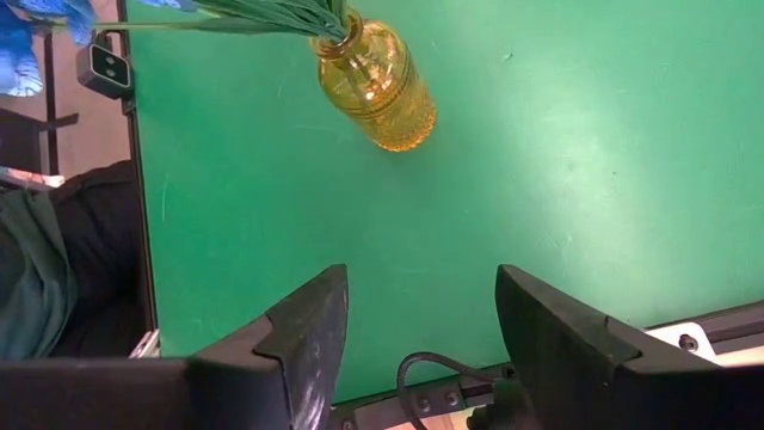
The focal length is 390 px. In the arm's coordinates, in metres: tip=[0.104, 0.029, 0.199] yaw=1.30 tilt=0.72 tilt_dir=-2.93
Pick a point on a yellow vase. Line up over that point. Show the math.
Yellow vase: pixel (375, 87)
Spot straight below the gripper: (502, 306)
Gap right in the image ≈ -0.052 m
Gap up in the image ≈ 0.125 m
Image right, in the arm's axes = (cos(yaw), sin(yaw)) = (cos(1.30), sin(1.30)) = (0.267, 0.964)
Image up, in the arm's axes = (-sin(yaw), cos(yaw)) = (-0.964, 0.267)
Move = gap right * image right + gap up * image up = -0.052 * (0.267, 0.964) + 0.125 * (-0.964, 0.267) = (-0.134, -0.017) m
Target = tip + move = (0.104, 0.029) + (-0.134, -0.017) = (-0.030, 0.012) m
Distance to move = sqrt((-0.134)^2 + (-0.017)^2) = 0.135 m
Already lined up (within 0.02 m)? 0.135 >= 0.02, so no
